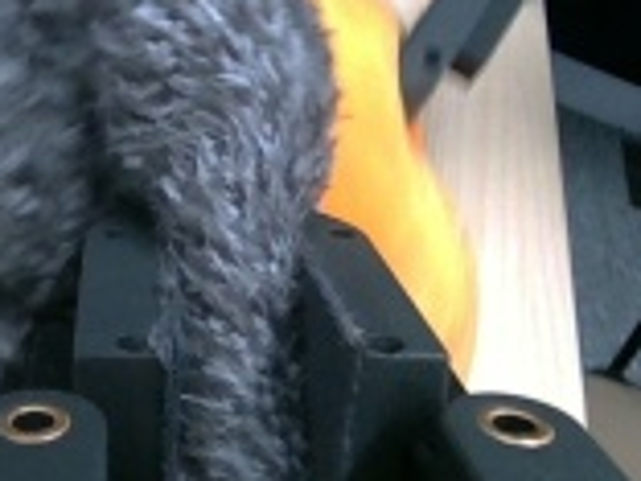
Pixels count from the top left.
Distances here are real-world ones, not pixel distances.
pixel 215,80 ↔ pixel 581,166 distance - 1554 millimetres
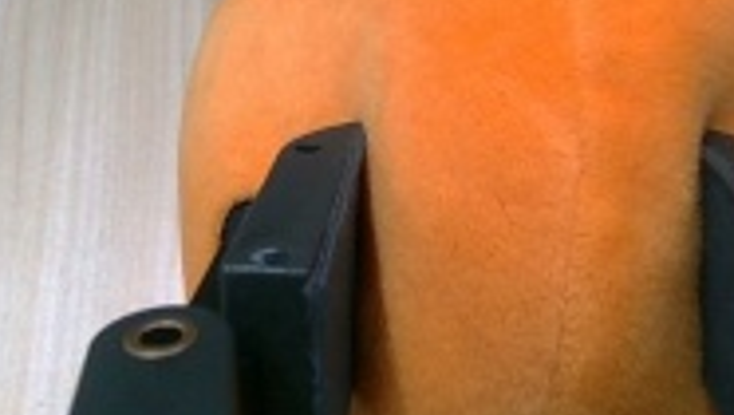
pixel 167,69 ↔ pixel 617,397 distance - 188 millimetres
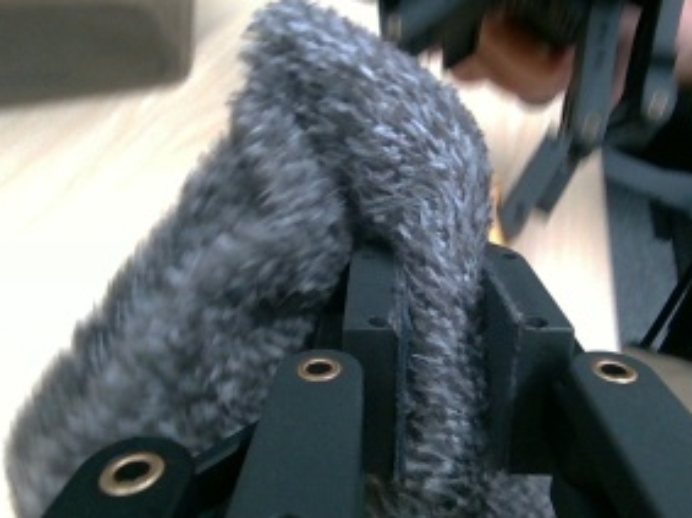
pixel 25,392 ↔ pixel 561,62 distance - 248 millimetres
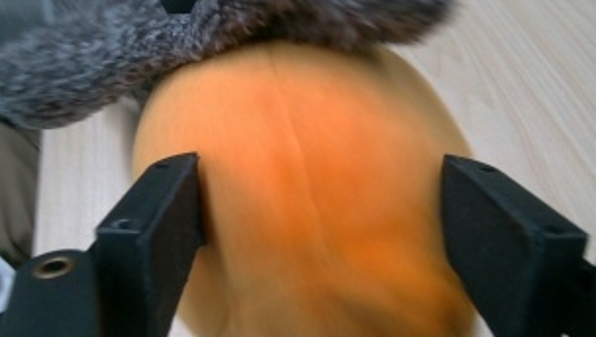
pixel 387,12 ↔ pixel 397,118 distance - 28 millimetres
